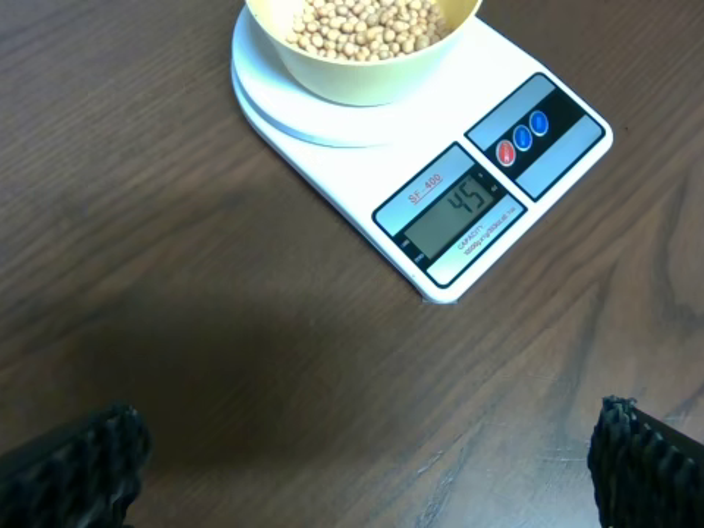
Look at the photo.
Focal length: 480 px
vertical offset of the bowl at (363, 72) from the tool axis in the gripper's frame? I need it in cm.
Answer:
5.6 centimeters up
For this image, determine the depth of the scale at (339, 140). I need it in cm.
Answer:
~25.4 centimeters
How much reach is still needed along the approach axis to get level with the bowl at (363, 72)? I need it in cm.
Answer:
~15.8 centimeters
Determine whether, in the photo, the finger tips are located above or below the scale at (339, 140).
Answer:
below
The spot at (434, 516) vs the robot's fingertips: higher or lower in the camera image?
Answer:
lower
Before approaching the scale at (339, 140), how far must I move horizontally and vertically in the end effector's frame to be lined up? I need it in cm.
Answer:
1.8 centimeters to the left and 2.0 centimeters up
